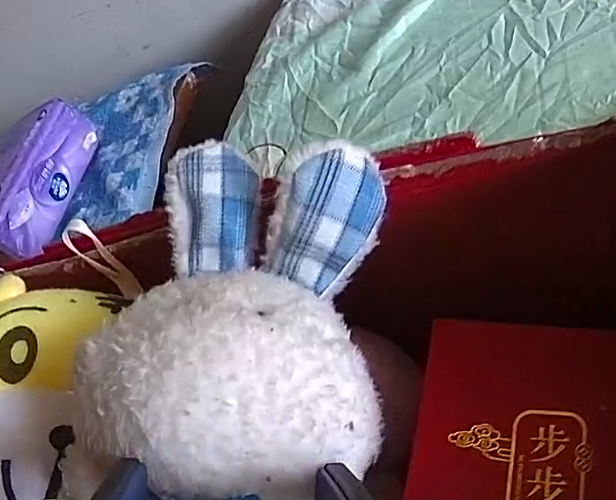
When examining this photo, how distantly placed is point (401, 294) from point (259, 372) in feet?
0.300

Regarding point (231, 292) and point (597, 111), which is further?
point (597, 111)

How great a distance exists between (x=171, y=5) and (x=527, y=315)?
568mm

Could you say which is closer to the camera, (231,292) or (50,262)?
(231,292)

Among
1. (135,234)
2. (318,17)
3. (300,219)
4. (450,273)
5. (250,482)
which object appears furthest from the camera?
(318,17)

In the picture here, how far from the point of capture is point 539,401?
188 millimetres

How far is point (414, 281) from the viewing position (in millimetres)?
229

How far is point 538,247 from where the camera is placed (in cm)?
20.3

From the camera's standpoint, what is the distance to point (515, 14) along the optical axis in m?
0.421

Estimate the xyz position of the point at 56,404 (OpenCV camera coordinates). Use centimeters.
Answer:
(-8.2, 5.1, 21.2)

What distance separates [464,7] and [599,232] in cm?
30.6

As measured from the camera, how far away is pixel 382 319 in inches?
9.70

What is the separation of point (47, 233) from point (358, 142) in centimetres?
30.0

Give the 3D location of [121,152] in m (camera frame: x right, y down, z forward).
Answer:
(-0.165, -0.090, 0.599)

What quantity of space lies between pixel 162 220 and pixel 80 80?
63.1 cm

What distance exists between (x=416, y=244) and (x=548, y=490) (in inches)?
3.38

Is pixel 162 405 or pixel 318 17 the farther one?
pixel 318 17

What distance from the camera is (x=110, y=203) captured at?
21.99 inches

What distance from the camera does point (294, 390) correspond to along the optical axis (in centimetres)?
15.3

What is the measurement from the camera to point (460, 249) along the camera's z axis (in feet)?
0.695

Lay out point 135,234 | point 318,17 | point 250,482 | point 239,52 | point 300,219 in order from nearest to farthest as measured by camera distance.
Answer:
point 250,482 < point 300,219 < point 135,234 < point 318,17 < point 239,52

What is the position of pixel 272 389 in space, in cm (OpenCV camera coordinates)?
(-0.8, 3.1, 15.3)

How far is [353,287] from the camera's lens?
0.239 m
